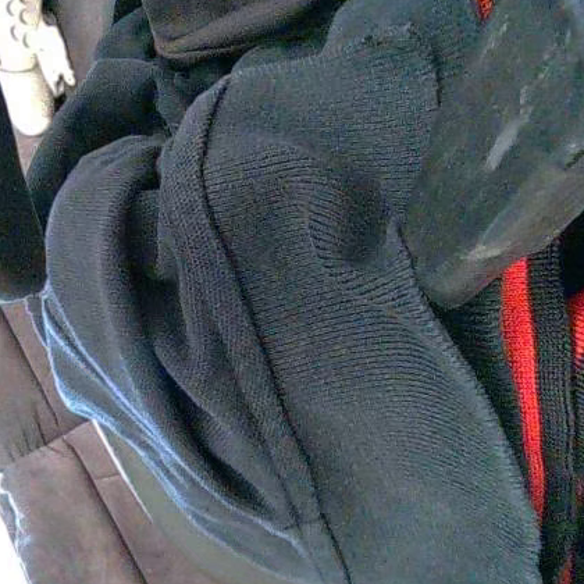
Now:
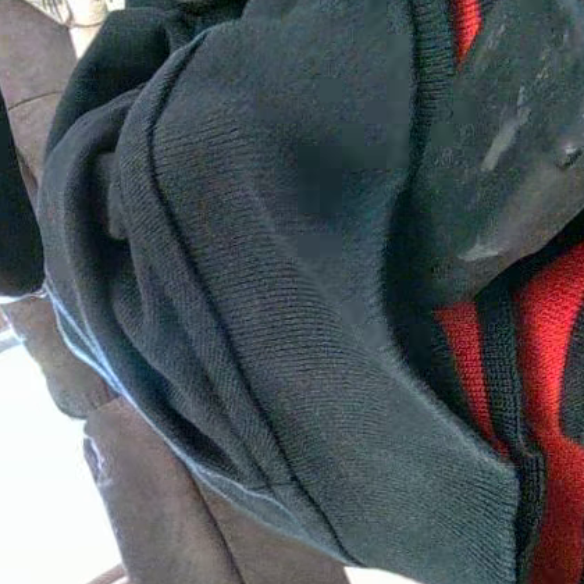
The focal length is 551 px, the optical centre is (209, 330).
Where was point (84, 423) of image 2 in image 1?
[0, 477]
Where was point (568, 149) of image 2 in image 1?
on the gripper
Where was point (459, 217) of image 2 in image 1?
on the gripper
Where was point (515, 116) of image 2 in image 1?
on the gripper
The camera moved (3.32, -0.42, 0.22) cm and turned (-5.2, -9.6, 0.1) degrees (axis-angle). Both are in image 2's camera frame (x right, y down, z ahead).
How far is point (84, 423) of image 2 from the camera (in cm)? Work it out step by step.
Same point in image 1: (0, 477)
Lens distortion: small
Corrected for the turn = (0, 477) rotated by (5.2, 9.6, -0.1) degrees = (103, 419)
Parallax in x = 103 - 84 = 19 px
Pixels from centre = 103 - 209 = -106 px
Depth = (focal length * move right - pixels from centre * move ahead) / parallax = (551 * 3.32 - (-106) * 0.22) / 19 = (1829.32 - (-23.32)) / 19 = 1852.64 / 19 = 97.5 cm
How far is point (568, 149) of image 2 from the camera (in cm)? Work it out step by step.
Same point in image 1: it moves with the camera, so can't triangulate
Depth: about 5.7 cm
